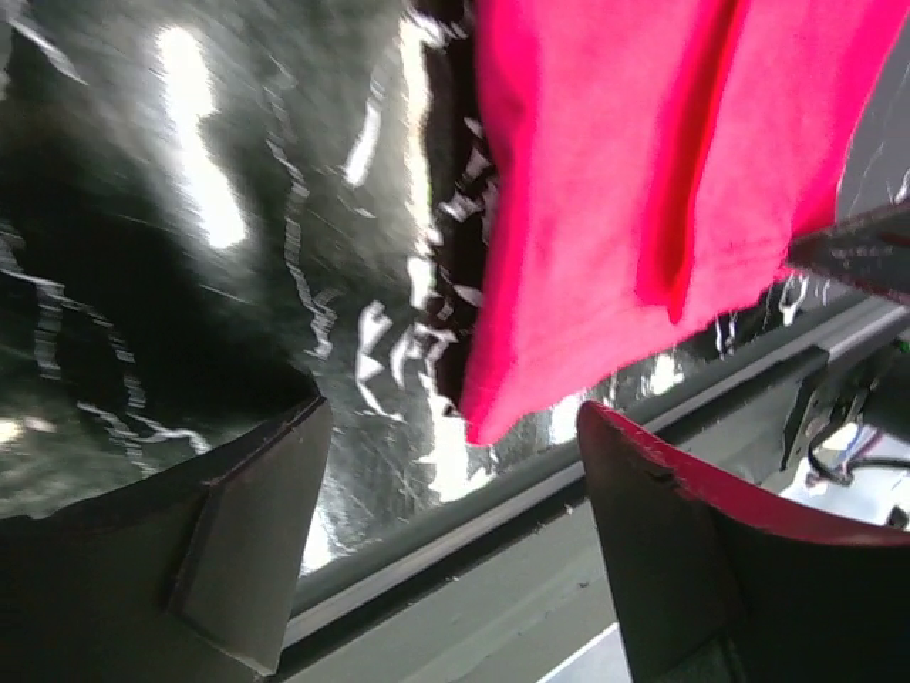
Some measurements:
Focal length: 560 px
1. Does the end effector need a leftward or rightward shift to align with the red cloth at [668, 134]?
right
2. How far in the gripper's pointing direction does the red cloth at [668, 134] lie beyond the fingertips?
86 mm
